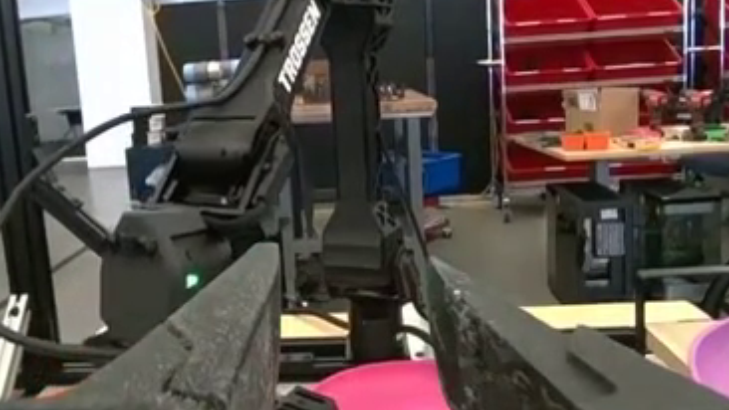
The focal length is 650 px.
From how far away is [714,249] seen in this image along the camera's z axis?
9.084 feet

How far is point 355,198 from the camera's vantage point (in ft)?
2.076

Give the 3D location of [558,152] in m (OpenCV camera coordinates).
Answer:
(0.814, -0.230, 2.856)

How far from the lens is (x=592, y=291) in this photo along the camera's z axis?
2.742 metres

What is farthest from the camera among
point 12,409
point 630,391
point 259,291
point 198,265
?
point 198,265

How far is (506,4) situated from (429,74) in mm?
670

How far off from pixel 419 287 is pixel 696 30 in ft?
13.059

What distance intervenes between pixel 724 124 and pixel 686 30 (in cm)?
115.9

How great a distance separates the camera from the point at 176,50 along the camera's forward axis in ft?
14.416

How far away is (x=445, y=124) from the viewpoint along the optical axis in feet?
14.212

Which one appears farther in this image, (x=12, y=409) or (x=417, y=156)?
(x=417, y=156)

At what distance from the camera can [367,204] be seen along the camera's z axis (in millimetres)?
631

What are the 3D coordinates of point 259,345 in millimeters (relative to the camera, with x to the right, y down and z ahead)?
(-13, 17, 78)

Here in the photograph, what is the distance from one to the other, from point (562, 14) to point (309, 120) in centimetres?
212.3

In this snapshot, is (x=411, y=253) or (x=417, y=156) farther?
(x=417, y=156)

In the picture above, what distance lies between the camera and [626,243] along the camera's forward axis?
8.939 feet

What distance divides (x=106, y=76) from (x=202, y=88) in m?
2.511

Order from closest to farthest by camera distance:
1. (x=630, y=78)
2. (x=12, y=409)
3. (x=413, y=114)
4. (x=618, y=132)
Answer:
(x=12, y=409) → (x=413, y=114) → (x=618, y=132) → (x=630, y=78)

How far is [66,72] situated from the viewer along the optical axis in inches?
183.77

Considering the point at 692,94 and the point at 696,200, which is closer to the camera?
the point at 696,200

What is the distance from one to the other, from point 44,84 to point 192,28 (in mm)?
1331

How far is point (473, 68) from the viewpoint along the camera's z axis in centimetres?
430.0

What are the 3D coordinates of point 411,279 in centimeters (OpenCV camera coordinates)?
(4.4, 7.3, 66.0)
